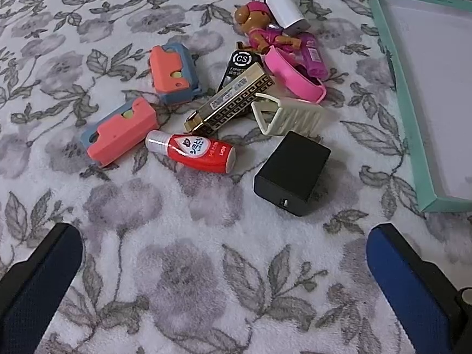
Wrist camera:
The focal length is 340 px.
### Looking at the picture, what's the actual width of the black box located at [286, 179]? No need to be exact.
Close to 4 cm.

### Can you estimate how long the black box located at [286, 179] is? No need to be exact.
Looks like 6 cm.

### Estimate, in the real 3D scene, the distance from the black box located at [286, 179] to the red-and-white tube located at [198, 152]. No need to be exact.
Best guess: 7 cm.

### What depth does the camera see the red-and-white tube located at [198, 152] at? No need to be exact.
It's about 26 cm away.

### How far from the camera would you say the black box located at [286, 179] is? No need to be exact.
It's 23 cm away.

